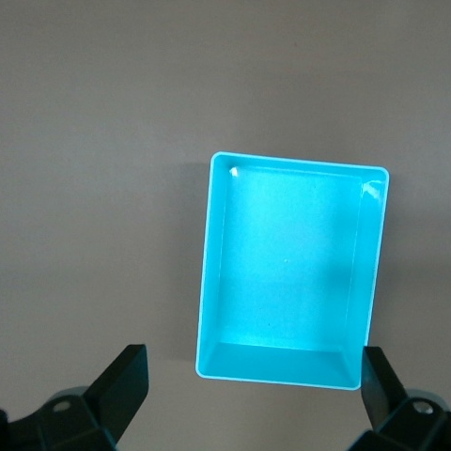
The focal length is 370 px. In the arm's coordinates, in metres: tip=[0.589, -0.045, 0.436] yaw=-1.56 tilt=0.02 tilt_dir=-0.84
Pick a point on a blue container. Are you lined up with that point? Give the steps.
Blue container: at (294, 225)
Going straight down, the gripper lands at: (267, 247)
Offset right in the picture ≈ 0.045 m
Offset up in the picture ≈ 0.036 m
Picture right, in the arm's axes = (cos(yaw), sin(yaw)) = (cos(-1.56), sin(-1.56)) = (0.011, -1.000)
Picture up, in the arm's axes = (-sin(yaw), cos(yaw)) = (1.000, 0.011)
Move = offset right × picture right + offset up × picture up = 0.045 × (0.011, -1.000) + 0.036 × (1.000, 0.011) = (0.036, -0.045) m
New position = tip + move = (0.589, -0.045) + (0.036, -0.045) = (0.625, -0.090) m
Distance to move = √(0.036² + (-0.045)²) = 0.058 m
Lined up (within 0.02 m)? 0.058 ≥ 0.02, so no
